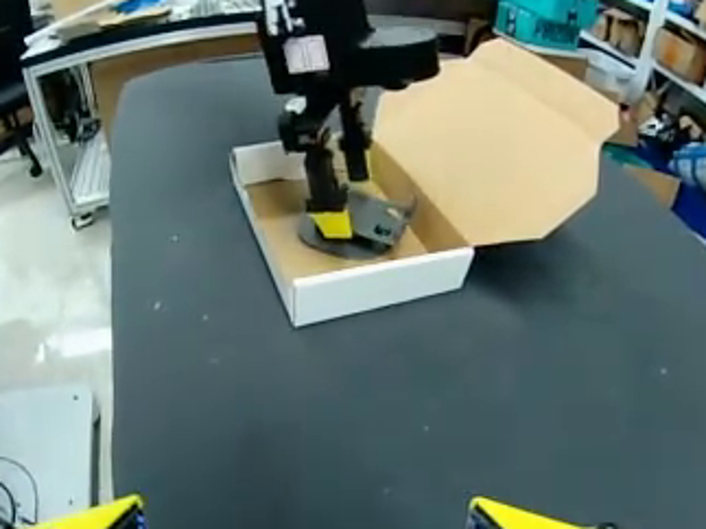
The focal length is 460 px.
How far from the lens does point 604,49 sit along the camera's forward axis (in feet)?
8.349

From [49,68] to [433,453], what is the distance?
1.514 m

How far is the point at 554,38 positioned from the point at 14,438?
244.2 cm

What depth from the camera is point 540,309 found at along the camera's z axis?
0.363 m

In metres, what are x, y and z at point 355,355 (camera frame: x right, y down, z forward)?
(0.002, 0.062, 0.310)

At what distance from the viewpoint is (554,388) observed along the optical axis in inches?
11.98

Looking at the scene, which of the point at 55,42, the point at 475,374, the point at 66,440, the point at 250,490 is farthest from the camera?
the point at 55,42

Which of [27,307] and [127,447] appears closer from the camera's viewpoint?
[127,447]

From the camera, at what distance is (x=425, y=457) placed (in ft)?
0.843

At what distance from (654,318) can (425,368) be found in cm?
25.6

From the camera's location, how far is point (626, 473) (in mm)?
255

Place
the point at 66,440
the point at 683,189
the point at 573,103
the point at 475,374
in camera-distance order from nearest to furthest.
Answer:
the point at 475,374 < the point at 573,103 < the point at 66,440 < the point at 683,189

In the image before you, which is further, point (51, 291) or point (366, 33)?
point (51, 291)

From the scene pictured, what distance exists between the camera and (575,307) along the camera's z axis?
0.371 metres

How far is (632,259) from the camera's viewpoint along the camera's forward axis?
1.451 feet

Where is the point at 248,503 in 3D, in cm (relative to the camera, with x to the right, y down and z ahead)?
(-5.7, 13.2, 22.4)

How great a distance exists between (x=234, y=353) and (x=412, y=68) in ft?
0.744

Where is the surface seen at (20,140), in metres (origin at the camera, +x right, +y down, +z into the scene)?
(-1.732, -0.740, 1.928)

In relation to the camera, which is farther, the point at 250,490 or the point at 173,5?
the point at 173,5

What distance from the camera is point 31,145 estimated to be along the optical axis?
2026 mm

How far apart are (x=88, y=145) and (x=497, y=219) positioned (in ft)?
6.921

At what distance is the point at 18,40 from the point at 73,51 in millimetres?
1184

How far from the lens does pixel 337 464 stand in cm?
24.9
